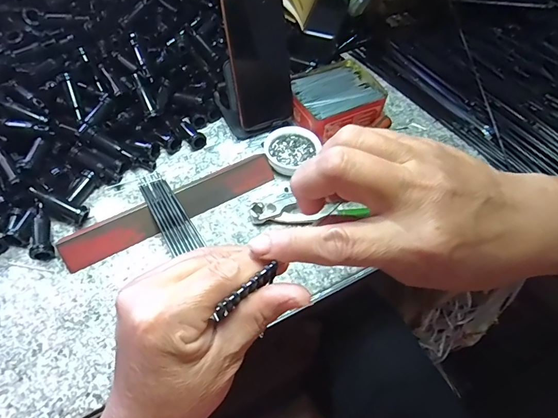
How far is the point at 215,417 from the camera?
924mm

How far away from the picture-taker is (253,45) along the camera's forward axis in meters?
0.513

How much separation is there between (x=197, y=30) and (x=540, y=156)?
522 mm

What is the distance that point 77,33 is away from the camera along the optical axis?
51.6 centimetres

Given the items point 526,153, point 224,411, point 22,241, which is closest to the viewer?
point 22,241

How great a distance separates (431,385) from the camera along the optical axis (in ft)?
1.871

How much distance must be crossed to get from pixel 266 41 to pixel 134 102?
7.84 inches

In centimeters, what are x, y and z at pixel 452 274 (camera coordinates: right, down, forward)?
(8.0, 3.1, 17.9)

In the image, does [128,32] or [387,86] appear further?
[387,86]

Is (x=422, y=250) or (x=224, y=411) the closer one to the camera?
(x=422, y=250)

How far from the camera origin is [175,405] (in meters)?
0.175

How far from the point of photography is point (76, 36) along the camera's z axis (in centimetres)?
51.6

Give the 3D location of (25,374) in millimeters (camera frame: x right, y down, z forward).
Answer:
(-239, 157, 357)

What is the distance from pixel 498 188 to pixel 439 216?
1.97 inches

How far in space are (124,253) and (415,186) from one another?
1.186ft

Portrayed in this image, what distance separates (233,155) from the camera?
1.729ft

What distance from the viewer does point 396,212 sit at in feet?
0.564

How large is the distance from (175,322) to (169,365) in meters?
0.020

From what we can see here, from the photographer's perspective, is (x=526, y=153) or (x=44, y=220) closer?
(x=44, y=220)

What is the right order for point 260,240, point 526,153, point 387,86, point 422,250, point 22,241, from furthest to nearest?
point 387,86 > point 526,153 > point 22,241 > point 260,240 > point 422,250

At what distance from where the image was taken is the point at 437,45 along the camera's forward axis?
60.0 centimetres

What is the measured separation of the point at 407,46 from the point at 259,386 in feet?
2.765

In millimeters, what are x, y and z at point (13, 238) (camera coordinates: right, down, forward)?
(-294, 32, 419)
